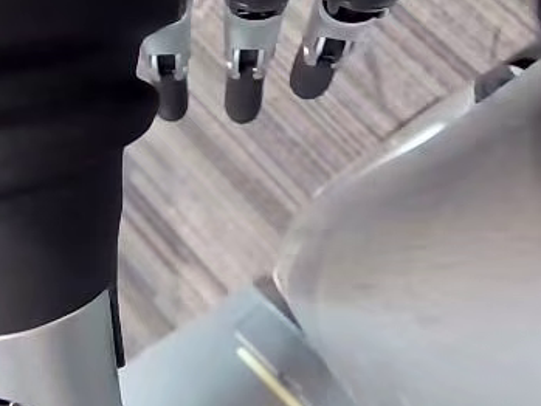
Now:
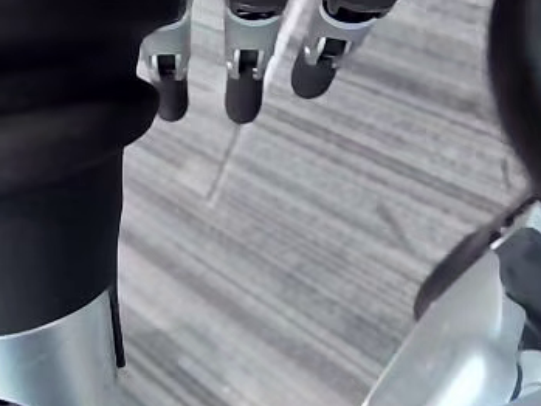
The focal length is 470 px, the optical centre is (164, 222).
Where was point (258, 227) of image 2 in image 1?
hidden
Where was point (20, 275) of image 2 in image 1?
on the gripper
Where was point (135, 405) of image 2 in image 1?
hidden
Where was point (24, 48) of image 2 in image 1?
on the gripper
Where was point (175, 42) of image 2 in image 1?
on the gripper
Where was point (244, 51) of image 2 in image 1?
on the gripper
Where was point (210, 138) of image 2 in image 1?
out of view
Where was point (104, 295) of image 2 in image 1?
on the gripper
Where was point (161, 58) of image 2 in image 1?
on the gripper
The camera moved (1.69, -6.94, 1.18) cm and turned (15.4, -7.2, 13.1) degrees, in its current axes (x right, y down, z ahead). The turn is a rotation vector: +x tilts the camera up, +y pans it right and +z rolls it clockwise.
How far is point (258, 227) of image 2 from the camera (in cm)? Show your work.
Match in image 1: hidden, so can't triangulate
Depth ≈ 53.1 cm
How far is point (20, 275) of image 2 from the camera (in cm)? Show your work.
Match in image 1: it moves with the camera, so can't triangulate
Depth ≈ 5.7 cm
